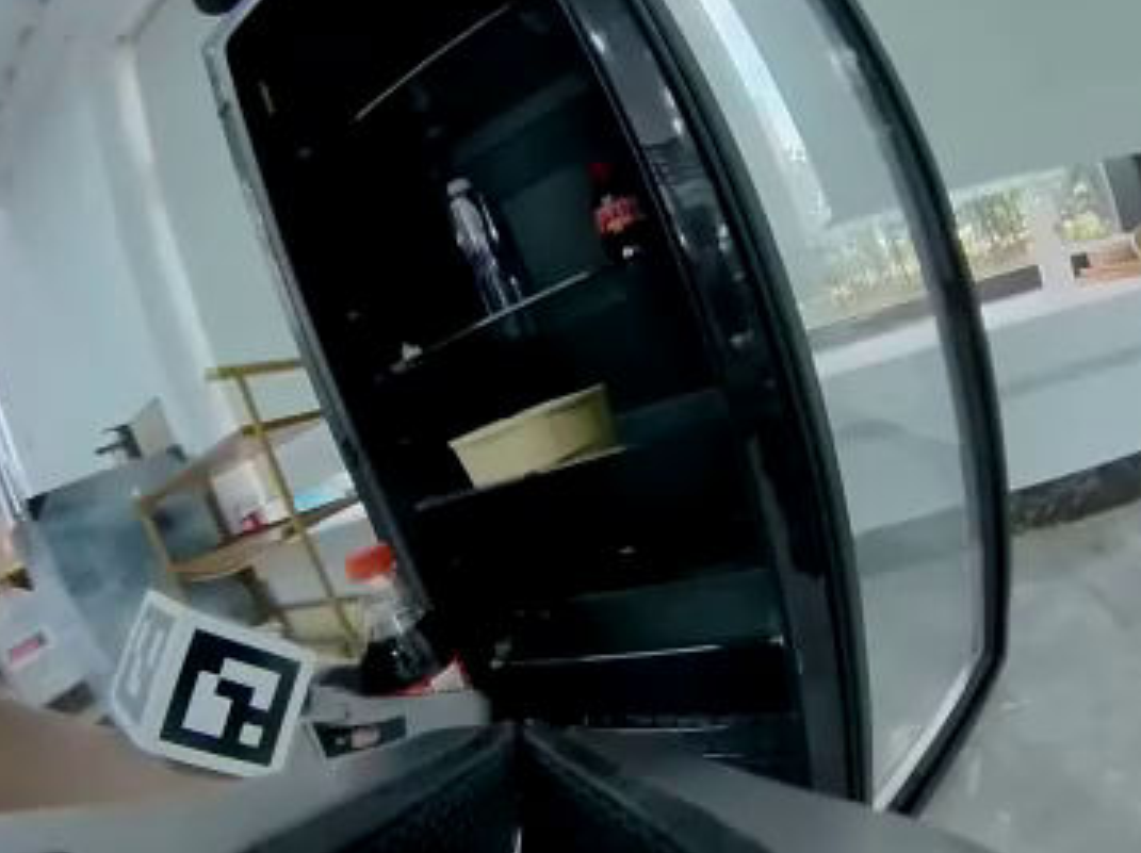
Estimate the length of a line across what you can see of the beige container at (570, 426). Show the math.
Real span ≈ 14.7 cm
Edges: (463, 463), (609, 414)
Apparent span = sqrt((609 - 463)^2 + (463 - 414)^2) = 154 px
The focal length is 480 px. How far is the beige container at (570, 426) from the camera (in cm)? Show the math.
Depth = focal length * real span / apparent span = 480 * 14.7 / 154 = 45.8 cm
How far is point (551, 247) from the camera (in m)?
0.60
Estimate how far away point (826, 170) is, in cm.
38.0
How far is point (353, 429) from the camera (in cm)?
44.1
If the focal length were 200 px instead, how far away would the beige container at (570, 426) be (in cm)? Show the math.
Depth = focal length * real span / apparent span = 200 * 14.7 / 154 = 19.1 cm
